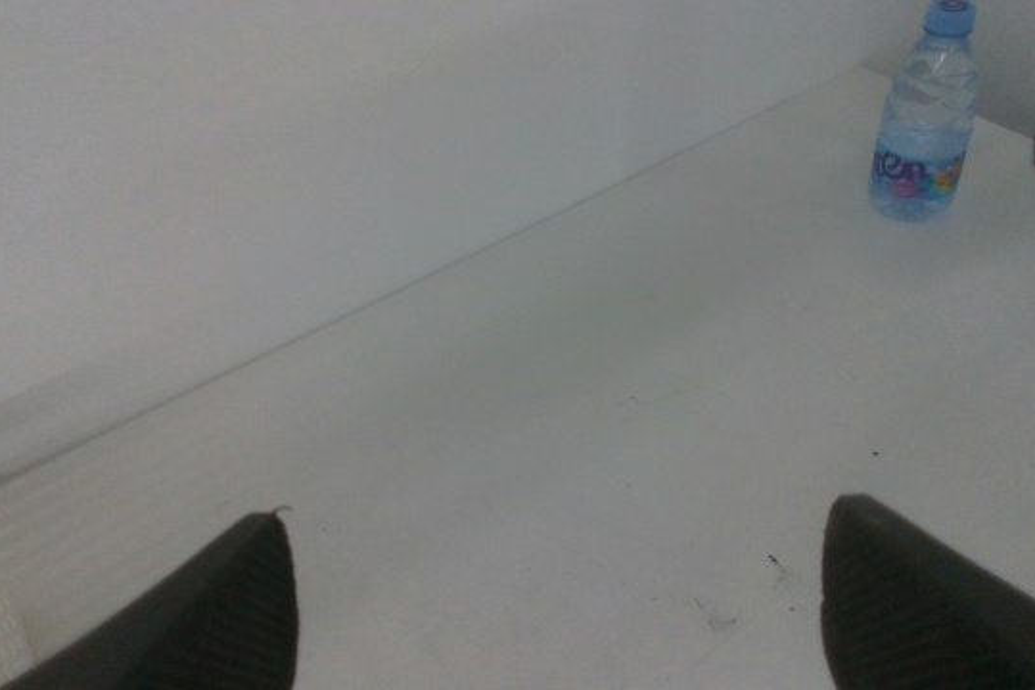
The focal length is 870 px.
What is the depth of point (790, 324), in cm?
60.6
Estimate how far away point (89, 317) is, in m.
0.568
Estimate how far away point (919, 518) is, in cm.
48.9
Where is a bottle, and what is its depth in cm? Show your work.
Pixel: (924, 115)
Opposite edges: (885, 98), (974, 120)
Size in the image = sqrt((974 - 885)^2 + (120 - 98)^2) = 92 px
Real size ≈ 6.5 cm
Distance from the camera = focal length * real size / size in the image = 870 * 6.5 / 92 = 61.5 cm
